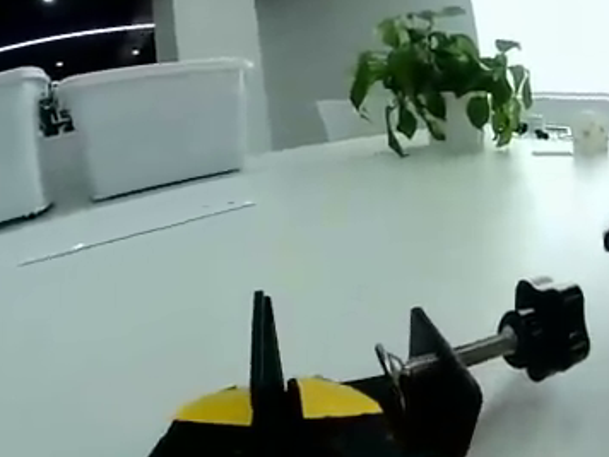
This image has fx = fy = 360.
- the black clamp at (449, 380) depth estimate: 8.8 cm
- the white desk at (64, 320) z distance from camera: 19.4 cm
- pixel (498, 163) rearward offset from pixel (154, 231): 18.4 cm
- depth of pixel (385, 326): 17.2 cm
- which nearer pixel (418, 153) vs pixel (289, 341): pixel (289, 341)
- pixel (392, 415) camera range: 9.7 cm
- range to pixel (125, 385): 13.8 cm
